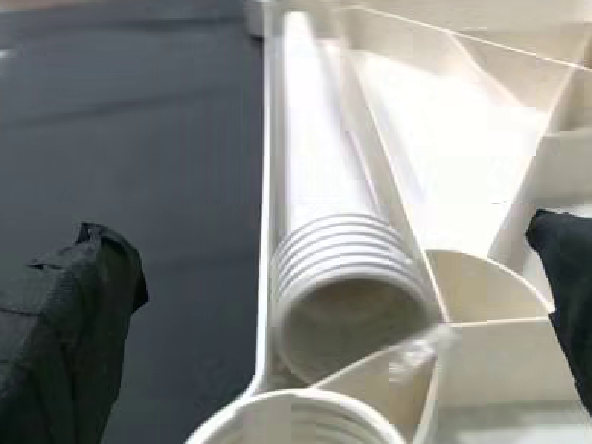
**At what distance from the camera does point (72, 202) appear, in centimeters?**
It's roughly 30.7 centimeters from the lens.

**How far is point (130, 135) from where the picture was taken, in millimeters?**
Somewhere near 372 millimeters.

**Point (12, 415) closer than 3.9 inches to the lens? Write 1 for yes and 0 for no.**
1

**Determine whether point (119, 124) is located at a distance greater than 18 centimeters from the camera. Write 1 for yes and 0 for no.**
1

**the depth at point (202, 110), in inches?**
That's 15.5 inches.

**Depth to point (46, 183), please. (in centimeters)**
About 32.5 centimeters from the camera.

